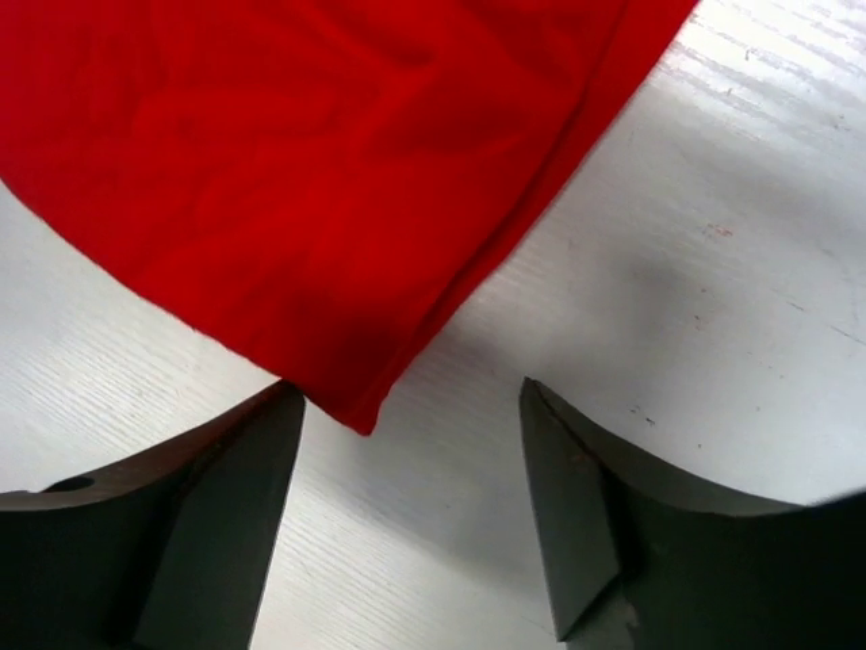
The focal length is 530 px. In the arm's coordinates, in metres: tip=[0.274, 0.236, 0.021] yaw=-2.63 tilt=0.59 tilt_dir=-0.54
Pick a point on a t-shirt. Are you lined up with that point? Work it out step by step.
T-shirt: pixel (313, 178)
Where the gripper would land: (424, 375)
Gap right in the picture ≈ -0.028 m
Gap up in the picture ≈ 0.057 m
Picture right, in the arm's axes = (cos(yaw), sin(yaw)) = (cos(-2.63), sin(-2.63)) = (-0.872, -0.490)
Picture up, in the arm's axes = (-sin(yaw), cos(yaw)) = (0.490, -0.872)
Move = gap right * picture right + gap up * picture up = -0.028 * (-0.872, -0.490) + 0.057 * (0.490, -0.872) = (0.052, -0.036) m
New position = tip + move = (0.274, 0.236) + (0.052, -0.036) = (0.326, 0.200) m
Length of the move = sqrt(0.052^2 + (-0.036)^2) = 0.063 m
Lined up (within 0.02 m)? 0.063 >= 0.02, so no
